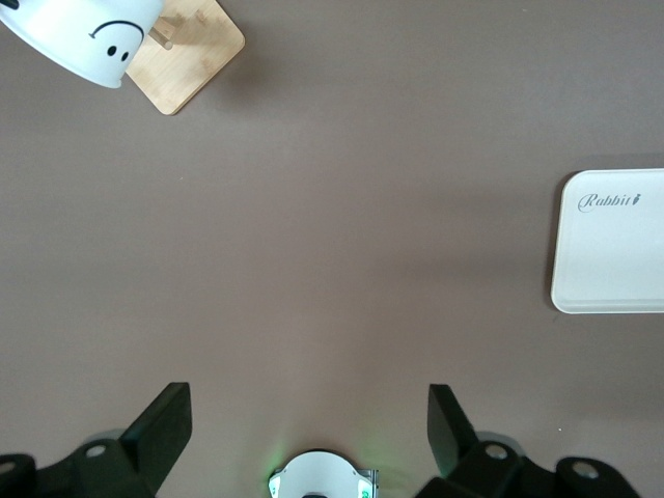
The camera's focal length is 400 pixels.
Input: whether pixel (266, 396) is farther from the viewer than pixel (471, 60)
Yes or no?
Output: yes
Input: whether pixel (382, 448) is farther from the viewer than pixel (55, 127)
Yes or no?
Output: yes
Input: Tell me how far into the scene pixel (146, 325) sits, measured from the camera. A rough figure will do.
Output: 68 cm
Input: What is the depth value of pixel (234, 244)? A rough figure will do.
Output: 63 cm
Input: how far away is pixel (442, 302) from the camera in this shot
A rough figure will do.
Output: 64 cm
Input: Measure the straight-line distance from pixel (146, 325) to pixel (234, 244). A rough figure will do.
Output: 21 cm
